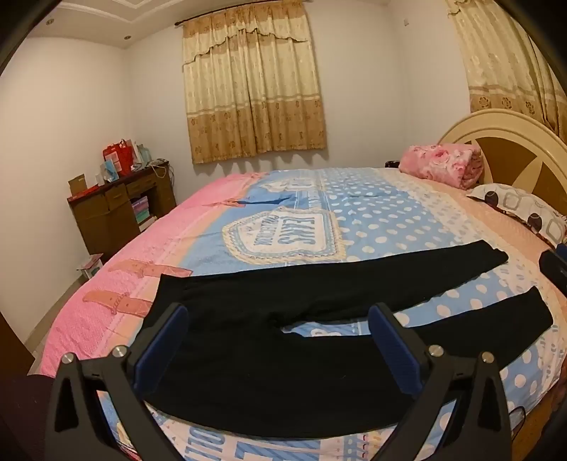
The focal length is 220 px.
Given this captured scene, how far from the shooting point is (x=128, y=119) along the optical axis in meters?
2.00

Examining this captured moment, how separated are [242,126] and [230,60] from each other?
0.83m

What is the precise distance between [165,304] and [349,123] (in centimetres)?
238.4

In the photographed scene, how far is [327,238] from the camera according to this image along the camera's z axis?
55.5 centimetres

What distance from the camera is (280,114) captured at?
1.98 meters

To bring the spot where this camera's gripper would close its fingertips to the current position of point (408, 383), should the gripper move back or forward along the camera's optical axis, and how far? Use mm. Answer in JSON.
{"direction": "back", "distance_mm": 72}

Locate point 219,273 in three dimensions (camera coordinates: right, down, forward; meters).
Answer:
(-0.119, 0.067, 0.439)

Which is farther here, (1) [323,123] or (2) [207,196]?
(1) [323,123]

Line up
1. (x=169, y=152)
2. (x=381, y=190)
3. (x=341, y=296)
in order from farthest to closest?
(x=169, y=152)
(x=381, y=190)
(x=341, y=296)

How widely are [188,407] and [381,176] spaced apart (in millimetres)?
1370

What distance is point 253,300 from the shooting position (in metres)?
0.37

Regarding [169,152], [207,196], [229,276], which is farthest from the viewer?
[169,152]

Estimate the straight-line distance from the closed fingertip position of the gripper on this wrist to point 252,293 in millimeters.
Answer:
264

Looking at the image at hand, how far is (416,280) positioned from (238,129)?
2245 millimetres

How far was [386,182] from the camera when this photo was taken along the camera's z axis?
1.02 meters

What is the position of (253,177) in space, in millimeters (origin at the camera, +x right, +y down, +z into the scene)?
(-149, -404, 1324)

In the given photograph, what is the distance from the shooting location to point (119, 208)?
1491 mm

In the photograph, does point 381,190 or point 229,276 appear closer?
point 229,276

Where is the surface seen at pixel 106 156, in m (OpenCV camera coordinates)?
(-1.882, -0.935, 1.695)

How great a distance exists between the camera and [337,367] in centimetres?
23.0

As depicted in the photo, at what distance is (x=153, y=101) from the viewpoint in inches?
76.64

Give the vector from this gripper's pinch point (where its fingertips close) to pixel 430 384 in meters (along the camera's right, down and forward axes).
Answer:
(0.050, 0.011, -0.086)

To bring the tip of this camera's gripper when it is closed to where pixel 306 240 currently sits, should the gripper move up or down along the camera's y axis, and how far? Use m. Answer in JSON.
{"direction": "up", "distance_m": 0.038}

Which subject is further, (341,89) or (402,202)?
(341,89)

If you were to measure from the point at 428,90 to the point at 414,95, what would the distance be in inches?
11.63

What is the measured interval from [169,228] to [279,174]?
3.022 ft

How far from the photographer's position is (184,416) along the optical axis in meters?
0.18
